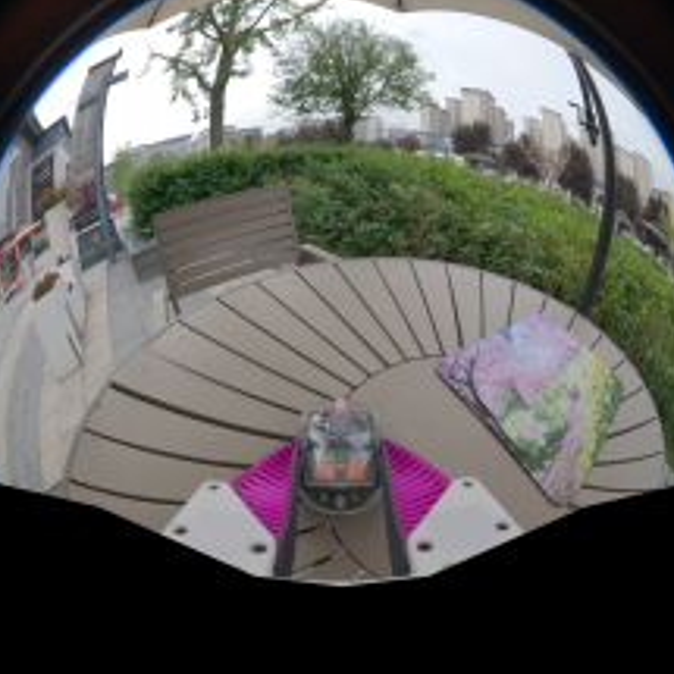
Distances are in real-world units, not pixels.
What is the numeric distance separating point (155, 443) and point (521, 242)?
1.715 metres

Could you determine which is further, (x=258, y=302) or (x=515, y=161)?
(x=515, y=161)

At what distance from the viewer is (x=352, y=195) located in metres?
2.277

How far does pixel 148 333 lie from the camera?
162.4 cm

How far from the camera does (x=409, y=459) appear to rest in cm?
12.1

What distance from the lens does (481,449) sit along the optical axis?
0.662ft

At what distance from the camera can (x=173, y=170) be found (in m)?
2.199

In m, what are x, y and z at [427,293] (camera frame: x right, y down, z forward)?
(0.144, -0.070, 0.416)

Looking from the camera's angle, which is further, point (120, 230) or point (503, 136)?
point (503, 136)

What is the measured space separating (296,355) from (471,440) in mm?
204

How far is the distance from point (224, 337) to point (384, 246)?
6.102 feet

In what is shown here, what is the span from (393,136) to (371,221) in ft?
14.092

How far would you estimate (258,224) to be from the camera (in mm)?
872

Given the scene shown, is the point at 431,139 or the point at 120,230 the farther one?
the point at 431,139

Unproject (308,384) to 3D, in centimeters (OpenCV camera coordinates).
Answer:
(-2.8, 4.7, 27.2)

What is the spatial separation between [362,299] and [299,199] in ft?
7.184

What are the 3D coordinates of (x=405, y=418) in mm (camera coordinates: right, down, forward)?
(62, 74, 236)

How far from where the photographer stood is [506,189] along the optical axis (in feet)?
6.724

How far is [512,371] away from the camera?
269mm

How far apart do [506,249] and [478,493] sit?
5.434 feet

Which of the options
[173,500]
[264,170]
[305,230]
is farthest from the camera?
[264,170]

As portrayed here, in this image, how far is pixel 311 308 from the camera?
0.382 metres

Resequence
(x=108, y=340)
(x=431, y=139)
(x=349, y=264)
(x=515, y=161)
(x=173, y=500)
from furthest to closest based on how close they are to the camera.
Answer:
(x=431, y=139), (x=515, y=161), (x=108, y=340), (x=349, y=264), (x=173, y=500)
